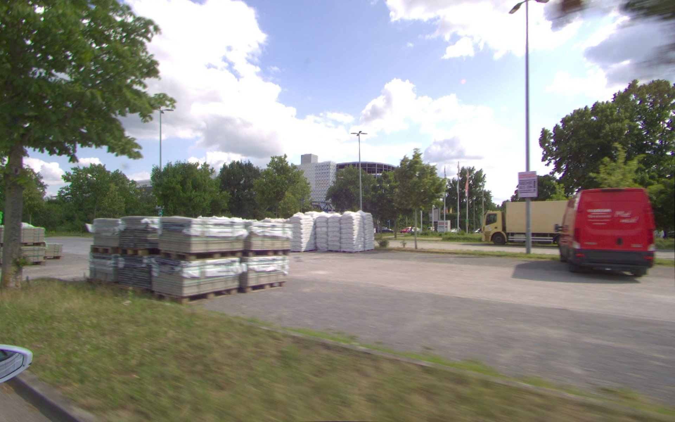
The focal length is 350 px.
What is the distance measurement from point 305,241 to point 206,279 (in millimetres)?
13092

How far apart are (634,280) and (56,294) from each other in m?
14.1

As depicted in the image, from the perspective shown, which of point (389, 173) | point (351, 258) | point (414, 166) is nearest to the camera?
point (351, 258)

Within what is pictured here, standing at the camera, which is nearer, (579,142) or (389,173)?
(389,173)

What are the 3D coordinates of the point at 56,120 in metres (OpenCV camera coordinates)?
(-4.89, -1.61, 6.00)

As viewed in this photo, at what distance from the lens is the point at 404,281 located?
30.8ft

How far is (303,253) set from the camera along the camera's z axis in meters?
18.2

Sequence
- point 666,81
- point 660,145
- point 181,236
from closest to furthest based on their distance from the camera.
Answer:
1. point 666,81
2. point 181,236
3. point 660,145

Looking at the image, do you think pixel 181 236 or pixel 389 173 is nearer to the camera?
pixel 181 236

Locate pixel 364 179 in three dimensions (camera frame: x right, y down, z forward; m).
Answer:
(5.34, -7.39, 70.56)

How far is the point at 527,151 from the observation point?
17019 millimetres

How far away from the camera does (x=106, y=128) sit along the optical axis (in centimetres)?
636

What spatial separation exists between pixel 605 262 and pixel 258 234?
10.1 meters

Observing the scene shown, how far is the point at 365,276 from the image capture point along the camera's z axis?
10.2 m

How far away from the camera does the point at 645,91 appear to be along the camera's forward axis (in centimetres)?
178

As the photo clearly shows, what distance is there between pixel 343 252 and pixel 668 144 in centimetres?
5484

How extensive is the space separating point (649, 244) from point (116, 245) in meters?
13.7

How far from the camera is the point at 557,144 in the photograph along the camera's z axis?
51.3 m

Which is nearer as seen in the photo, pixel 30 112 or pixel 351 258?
pixel 30 112

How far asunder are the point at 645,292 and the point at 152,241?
11.3 meters

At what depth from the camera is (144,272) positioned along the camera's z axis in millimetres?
6420

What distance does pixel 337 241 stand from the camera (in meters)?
19.1

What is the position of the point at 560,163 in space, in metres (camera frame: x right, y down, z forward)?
(33.11, -7.70, 51.34)
